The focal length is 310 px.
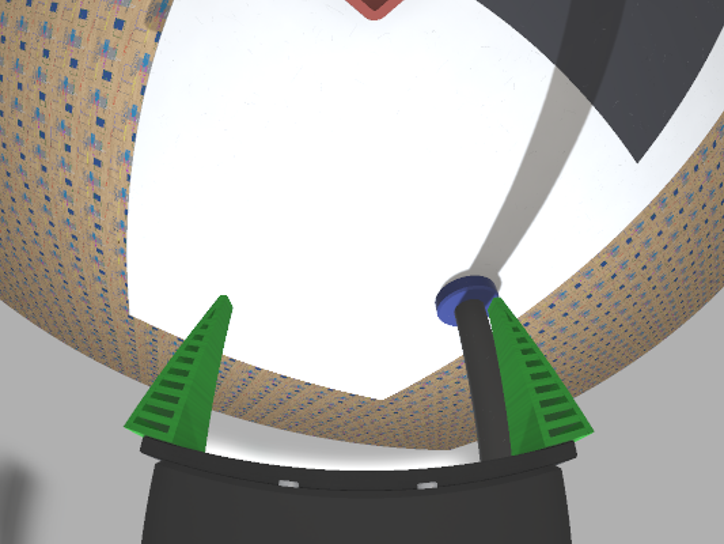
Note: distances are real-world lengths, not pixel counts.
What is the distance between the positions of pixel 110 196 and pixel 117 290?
886 millimetres

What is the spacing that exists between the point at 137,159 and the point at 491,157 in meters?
0.369

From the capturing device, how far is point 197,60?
7.64 inches

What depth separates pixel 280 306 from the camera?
1.409ft

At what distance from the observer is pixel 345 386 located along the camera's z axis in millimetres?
631

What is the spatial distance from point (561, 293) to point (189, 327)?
205.1cm

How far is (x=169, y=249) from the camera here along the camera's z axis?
1.151 ft

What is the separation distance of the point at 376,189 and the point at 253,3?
8.16 inches

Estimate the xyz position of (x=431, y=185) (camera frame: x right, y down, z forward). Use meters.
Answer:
(0.069, -0.084, 0.292)

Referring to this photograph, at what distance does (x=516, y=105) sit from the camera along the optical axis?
0.744 feet

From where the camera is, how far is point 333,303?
0.424 metres

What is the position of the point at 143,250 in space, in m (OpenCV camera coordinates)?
(-0.302, -0.024, 0.352)

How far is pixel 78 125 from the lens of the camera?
0.894 m

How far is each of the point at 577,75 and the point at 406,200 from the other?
0.219 meters

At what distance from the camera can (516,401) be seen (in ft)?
0.293

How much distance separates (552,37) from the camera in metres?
0.175

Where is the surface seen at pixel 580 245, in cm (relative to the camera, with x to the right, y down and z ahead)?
(29.8, -3.1, 34.8)

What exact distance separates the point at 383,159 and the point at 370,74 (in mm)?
82
